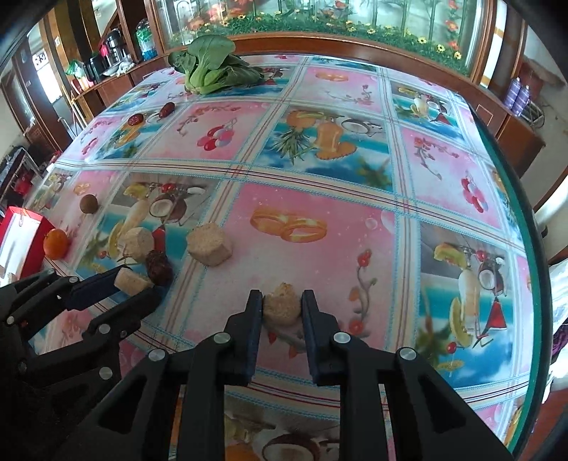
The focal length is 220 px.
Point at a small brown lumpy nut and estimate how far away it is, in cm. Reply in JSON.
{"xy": [209, 245], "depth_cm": 12.8}
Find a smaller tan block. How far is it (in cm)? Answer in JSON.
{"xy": [129, 282], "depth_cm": 11.2}
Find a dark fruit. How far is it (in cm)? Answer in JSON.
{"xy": [137, 119], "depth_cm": 24.9}
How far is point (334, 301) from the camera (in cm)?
12.6
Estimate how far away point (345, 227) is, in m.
0.149
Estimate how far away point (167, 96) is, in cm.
29.9
